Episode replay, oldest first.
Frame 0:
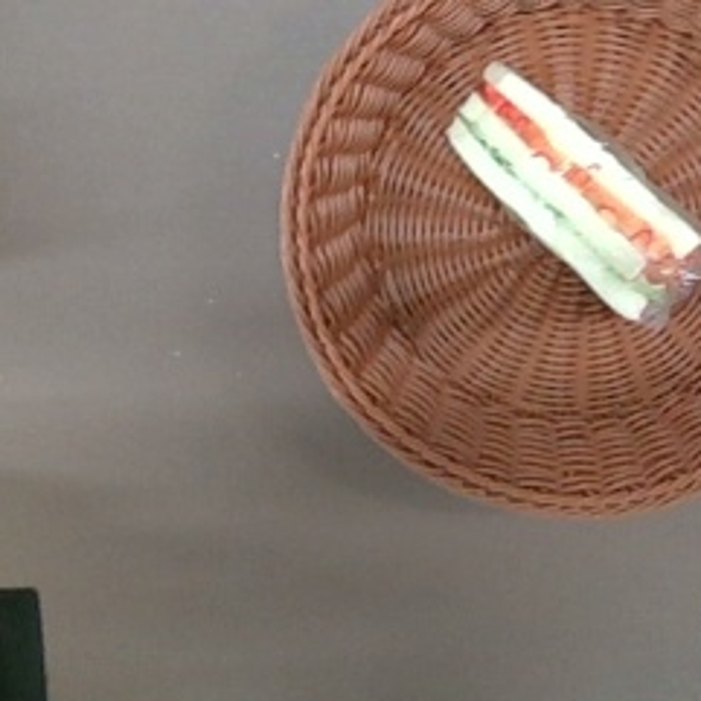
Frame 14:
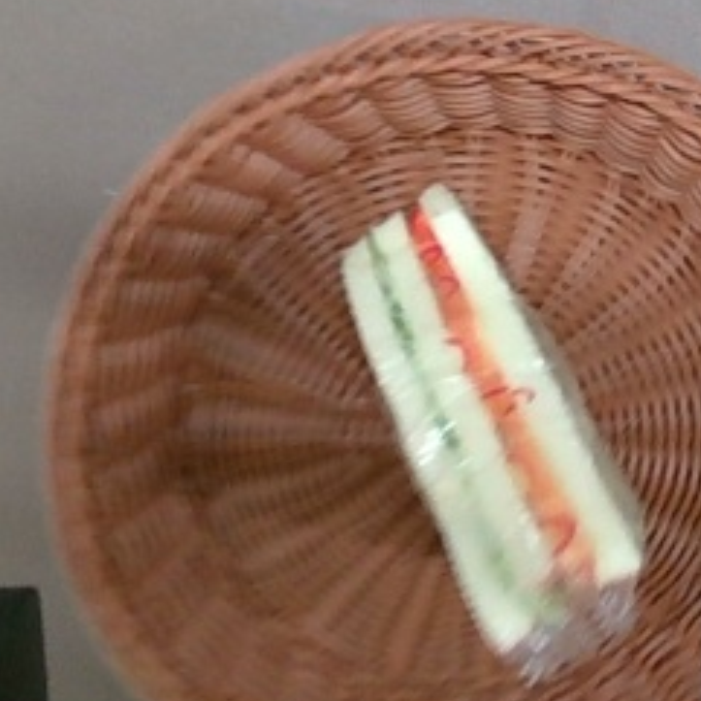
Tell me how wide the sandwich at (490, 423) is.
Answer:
5.5 cm
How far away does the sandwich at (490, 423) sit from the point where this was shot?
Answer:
33.6 cm
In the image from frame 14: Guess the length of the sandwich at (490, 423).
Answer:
15.4 cm
